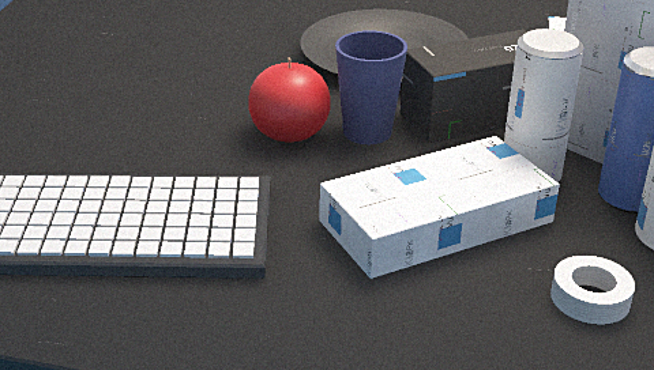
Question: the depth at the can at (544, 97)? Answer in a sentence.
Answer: The can at (544, 97) lies at roughly 82.3 cm from the camera.

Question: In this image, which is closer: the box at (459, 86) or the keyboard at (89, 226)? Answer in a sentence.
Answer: Comparing how far the box at (459, 86) and the keyboard at (89, 226) are from the camera, the nearer is the keyboard.

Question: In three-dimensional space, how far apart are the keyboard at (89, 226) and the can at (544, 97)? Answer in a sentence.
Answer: Measured point to point, the keyboard at (89, 226) and the can at (544, 97) are 39.0 cm apart.

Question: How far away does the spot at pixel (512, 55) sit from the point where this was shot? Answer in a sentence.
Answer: From where the picture was taken, the spot at pixel (512, 55) is about 94.1 cm away.

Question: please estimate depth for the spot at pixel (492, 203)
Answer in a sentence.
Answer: The camera depth at the spot at pixel (492, 203) is 79.0 cm.

